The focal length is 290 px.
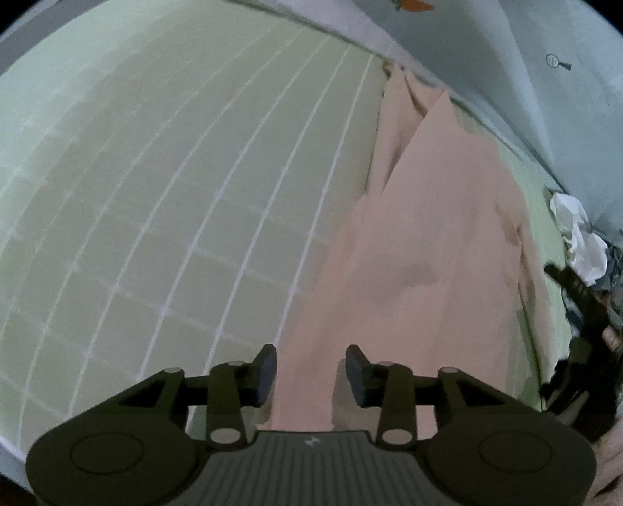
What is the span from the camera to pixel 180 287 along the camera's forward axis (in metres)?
0.18

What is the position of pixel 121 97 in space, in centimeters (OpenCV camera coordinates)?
(-18.0, -17.5, 18.5)

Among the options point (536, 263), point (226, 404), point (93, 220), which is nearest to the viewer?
point (226, 404)

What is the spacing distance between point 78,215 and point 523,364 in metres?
0.50

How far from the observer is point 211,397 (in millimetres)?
77

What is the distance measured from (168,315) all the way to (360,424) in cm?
15.4

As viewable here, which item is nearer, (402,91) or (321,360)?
(321,360)

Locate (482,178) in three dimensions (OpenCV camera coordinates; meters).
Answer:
(0.254, -0.160, 0.363)

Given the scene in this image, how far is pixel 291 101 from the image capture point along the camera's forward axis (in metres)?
0.26

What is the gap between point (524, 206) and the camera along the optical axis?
0.42 m

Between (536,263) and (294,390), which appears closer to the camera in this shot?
(294,390)

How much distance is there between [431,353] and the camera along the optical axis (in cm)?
23.8

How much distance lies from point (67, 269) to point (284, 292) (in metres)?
0.16

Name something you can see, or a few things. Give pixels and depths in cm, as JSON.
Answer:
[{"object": "pale pink garment", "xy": [428, 241], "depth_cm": 26.5}, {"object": "green gridded mat", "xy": [155, 194], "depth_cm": 18.3}]

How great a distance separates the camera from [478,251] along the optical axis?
0.30m

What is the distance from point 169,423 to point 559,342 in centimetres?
57.9

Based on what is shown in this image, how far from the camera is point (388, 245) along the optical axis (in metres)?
0.24

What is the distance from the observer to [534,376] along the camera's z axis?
31.6cm
